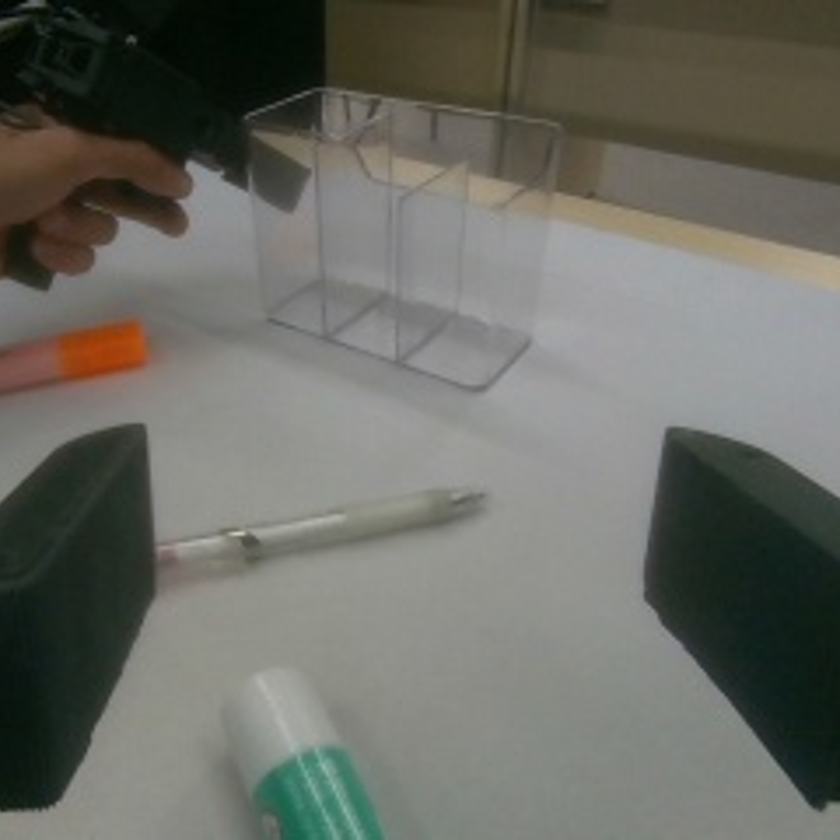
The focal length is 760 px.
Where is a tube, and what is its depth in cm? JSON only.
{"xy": [306, 775], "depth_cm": 17.3}
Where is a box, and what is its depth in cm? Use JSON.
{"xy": [404, 236], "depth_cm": 31.1}
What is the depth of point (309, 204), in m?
0.334
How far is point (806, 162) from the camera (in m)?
1.494
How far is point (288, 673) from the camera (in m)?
0.199
